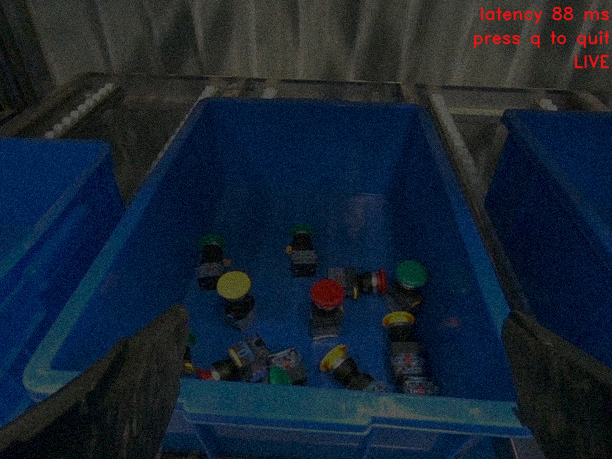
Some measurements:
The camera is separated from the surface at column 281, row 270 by 564 mm.
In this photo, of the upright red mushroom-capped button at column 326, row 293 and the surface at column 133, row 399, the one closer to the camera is the surface at column 133, row 399.
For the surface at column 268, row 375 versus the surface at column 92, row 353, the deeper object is the surface at column 268, row 375.
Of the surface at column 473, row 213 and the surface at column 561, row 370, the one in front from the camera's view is the surface at column 561, row 370.
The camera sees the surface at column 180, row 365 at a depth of 95 mm.
